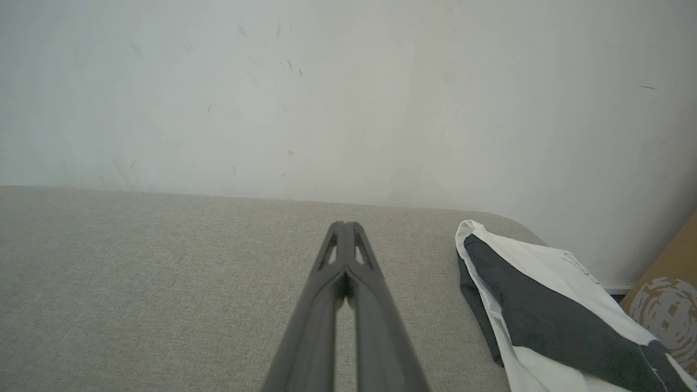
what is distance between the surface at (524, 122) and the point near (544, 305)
The distance separating the surface at (524, 122) and the point near (544, 305) is roughly 389 millimeters.
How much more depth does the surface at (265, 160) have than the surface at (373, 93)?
Compared with the surface at (373, 93), the surface at (265, 160) is farther from the lens by 74 millimeters.
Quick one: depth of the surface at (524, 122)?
Relative to the camera, the surface at (524, 122) sits at a depth of 499 millimeters.
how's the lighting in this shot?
It's fairly dim and soft, with muted colours and no harsh shadows.
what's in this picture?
A closed gripper points out over a plain grey-beige surface against a marked pale wall, with black and white fabric and part of a brown printed panel on the right.
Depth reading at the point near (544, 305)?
Relative to the camera, the point near (544, 305) sits at a depth of 233 millimeters.
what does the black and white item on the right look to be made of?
Fabric
